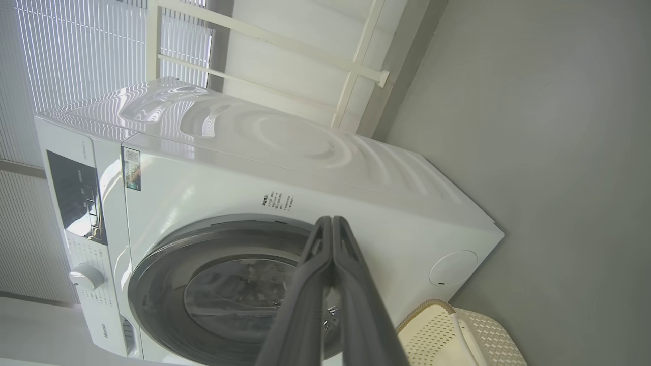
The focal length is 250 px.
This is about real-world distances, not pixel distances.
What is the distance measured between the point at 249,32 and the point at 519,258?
4.181ft

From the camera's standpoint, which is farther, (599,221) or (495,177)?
(495,177)

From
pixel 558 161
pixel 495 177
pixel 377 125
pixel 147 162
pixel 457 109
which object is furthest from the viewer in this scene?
pixel 377 125

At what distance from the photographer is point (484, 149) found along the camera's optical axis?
24.92 inches

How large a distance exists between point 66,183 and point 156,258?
0.182 metres

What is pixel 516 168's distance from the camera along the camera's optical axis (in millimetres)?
533

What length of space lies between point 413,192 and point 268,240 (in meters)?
0.326

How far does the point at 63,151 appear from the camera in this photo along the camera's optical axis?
0.347m

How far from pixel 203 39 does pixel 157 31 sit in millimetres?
181

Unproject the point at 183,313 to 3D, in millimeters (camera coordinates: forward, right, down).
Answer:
(506, -294, 225)

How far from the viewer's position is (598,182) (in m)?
0.381

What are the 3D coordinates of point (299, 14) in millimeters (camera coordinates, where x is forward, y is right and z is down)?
(1070, -115, -831)

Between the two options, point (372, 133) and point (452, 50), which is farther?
point (372, 133)

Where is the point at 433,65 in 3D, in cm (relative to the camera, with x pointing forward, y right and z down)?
(95.3, 41.8, -54.1)

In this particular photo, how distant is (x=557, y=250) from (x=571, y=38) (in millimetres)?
427

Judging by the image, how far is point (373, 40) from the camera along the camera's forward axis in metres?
1.191

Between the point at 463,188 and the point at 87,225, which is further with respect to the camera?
the point at 463,188

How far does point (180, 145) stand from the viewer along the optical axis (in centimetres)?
39.4

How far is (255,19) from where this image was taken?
3.498 ft

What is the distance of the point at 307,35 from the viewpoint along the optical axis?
111.3 centimetres

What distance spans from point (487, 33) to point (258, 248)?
2.870ft

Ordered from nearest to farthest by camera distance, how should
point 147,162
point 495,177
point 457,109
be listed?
point 147,162 < point 495,177 < point 457,109

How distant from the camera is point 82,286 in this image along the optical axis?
0.472m
